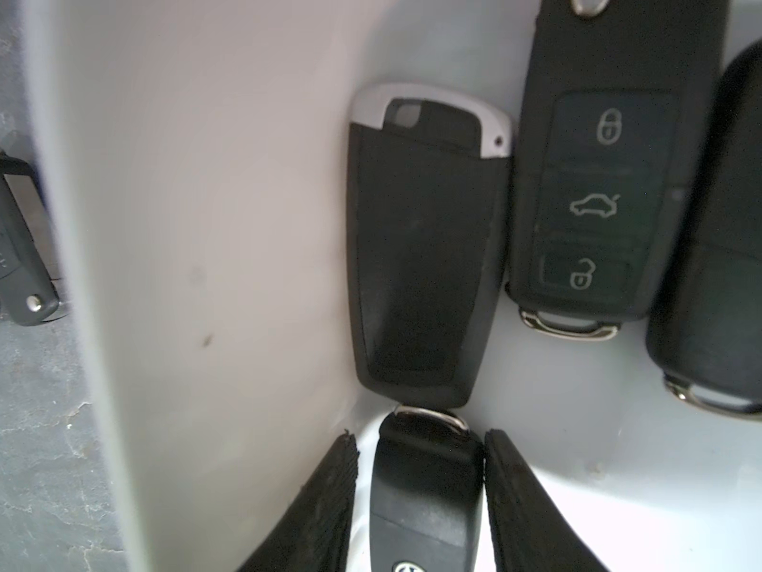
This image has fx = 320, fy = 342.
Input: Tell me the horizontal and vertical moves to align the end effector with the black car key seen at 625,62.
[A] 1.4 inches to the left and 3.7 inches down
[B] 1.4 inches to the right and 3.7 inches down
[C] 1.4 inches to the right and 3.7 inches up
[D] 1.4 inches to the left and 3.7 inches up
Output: C
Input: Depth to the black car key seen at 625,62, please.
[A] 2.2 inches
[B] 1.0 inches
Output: A
